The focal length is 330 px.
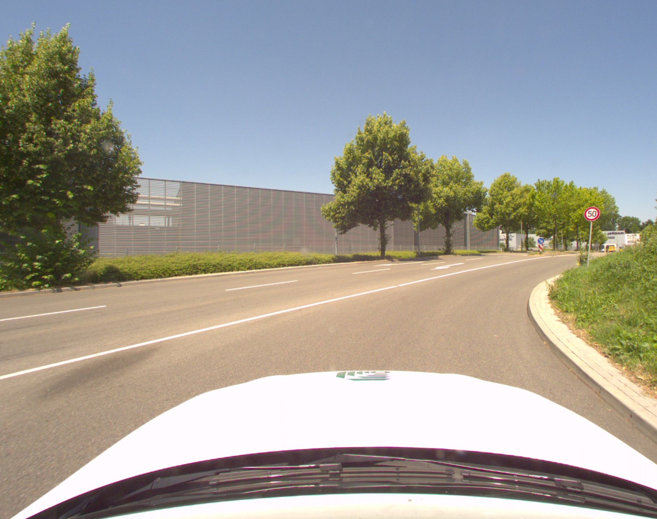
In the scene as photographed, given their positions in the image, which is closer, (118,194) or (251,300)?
(251,300)

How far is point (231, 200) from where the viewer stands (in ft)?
113

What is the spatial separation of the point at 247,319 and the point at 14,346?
340cm

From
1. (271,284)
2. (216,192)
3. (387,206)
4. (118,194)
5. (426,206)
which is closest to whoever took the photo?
(271,284)

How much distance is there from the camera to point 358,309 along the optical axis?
7486 millimetres

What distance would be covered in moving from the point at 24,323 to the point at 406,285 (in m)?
9.45

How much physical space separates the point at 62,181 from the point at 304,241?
26.7m

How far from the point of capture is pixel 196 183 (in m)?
32.9

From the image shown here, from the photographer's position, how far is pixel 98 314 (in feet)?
24.9

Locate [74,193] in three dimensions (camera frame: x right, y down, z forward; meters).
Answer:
(-8.82, -2.29, 12.45)

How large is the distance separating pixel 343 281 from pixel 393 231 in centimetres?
3241

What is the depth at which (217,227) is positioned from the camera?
33.8m

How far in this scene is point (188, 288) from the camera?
11548 mm

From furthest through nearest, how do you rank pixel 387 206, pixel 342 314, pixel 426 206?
1. pixel 426 206
2. pixel 387 206
3. pixel 342 314

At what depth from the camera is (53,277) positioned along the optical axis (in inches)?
433

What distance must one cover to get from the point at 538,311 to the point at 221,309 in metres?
6.88

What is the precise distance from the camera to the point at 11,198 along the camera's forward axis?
33.7 feet

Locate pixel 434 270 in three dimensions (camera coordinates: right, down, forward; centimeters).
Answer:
(521, 53, 1580)

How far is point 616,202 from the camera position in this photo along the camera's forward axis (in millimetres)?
50638

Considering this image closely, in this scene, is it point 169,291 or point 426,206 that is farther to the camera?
point 426,206

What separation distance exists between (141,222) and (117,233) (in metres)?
2.02

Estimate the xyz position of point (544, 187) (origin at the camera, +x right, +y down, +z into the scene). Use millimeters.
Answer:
(24599, -8049, 35128)

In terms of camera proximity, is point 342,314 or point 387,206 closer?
point 342,314
